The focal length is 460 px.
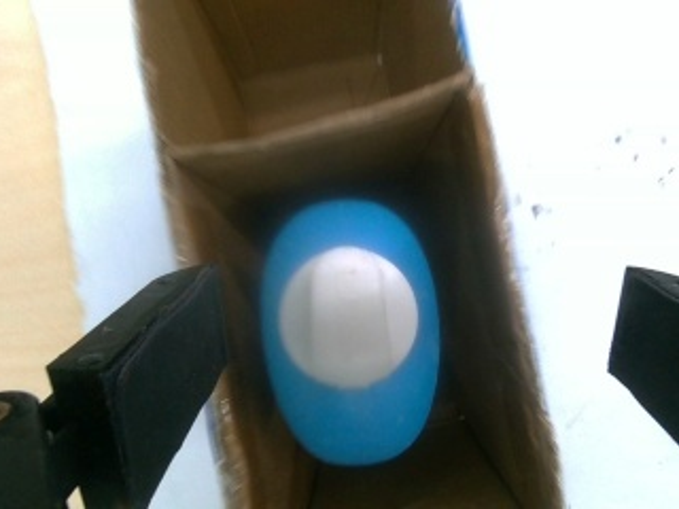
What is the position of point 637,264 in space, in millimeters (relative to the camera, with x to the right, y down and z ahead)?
(202, 6, 297)

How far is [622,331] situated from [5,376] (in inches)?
15.08

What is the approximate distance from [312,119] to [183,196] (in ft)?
0.589

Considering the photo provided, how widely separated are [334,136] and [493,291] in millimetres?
73

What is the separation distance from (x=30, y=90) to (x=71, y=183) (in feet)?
0.251

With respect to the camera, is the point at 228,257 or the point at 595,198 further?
the point at 595,198

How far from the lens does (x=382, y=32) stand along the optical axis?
0.896 ft

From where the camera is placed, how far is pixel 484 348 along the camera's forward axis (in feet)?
0.571

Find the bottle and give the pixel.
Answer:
(351, 327)

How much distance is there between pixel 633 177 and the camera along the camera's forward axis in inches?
11.73

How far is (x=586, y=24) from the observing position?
0.306m

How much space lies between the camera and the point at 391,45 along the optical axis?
0.259 metres

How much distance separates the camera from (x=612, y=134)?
30.0 cm

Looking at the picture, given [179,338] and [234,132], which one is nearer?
[179,338]

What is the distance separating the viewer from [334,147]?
6.28 inches

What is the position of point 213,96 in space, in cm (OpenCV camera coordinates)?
(-5.9, -7.4, 21.9)

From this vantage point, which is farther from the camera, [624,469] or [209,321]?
[624,469]

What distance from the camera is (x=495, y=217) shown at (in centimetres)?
14.0
